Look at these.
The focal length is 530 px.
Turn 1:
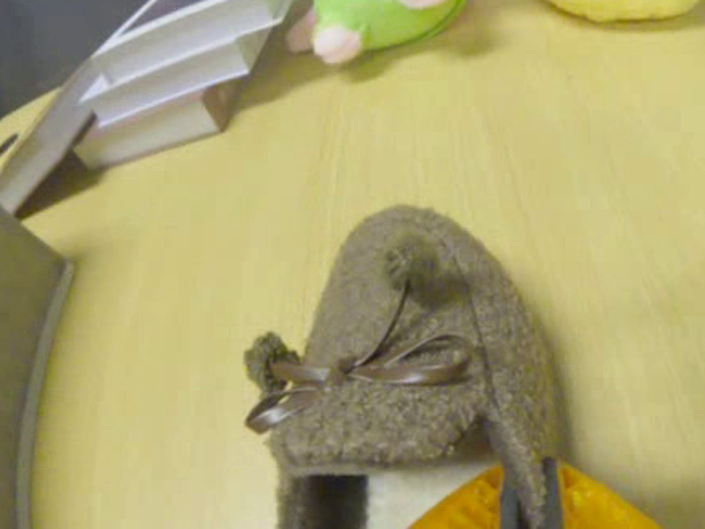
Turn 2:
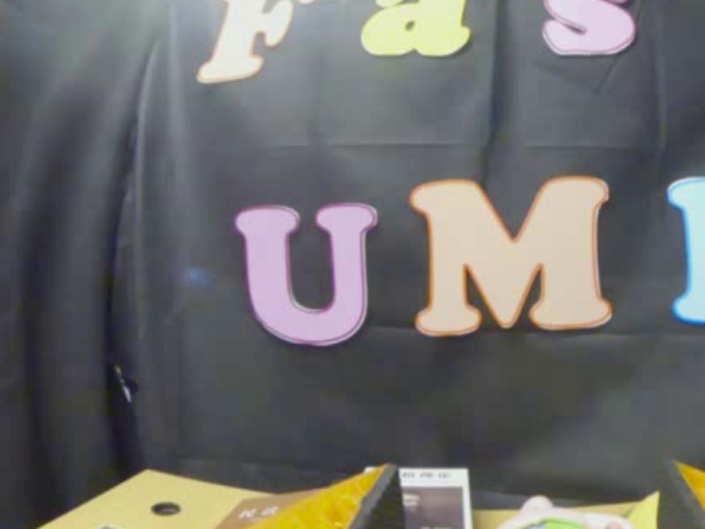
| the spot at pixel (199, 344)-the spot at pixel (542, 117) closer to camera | the spot at pixel (542, 117) |
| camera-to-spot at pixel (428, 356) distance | 97.8 centimeters |
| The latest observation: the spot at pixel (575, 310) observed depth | 88.7 centimeters |
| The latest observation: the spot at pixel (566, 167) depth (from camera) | 91.0 centimeters |
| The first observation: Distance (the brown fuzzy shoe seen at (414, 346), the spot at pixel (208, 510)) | 16.6 centimeters |
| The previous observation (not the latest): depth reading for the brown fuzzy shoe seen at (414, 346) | 16.1 centimeters |
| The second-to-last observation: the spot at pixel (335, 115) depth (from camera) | 40.0 centimeters |
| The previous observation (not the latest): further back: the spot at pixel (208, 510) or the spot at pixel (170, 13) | the spot at pixel (170, 13) |
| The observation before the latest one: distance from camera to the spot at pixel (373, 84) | 41.1 centimeters |
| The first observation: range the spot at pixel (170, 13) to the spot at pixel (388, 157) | 26.1 centimeters |
